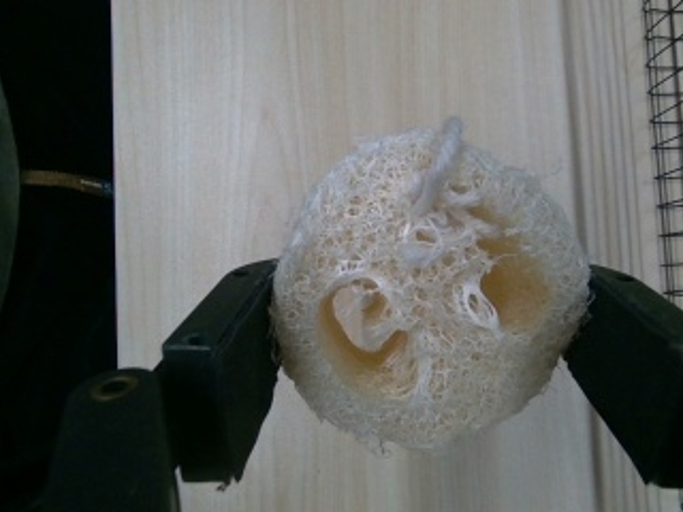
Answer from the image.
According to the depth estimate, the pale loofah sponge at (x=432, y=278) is 7 cm from the camera.
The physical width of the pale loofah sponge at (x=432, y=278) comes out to 5 cm.
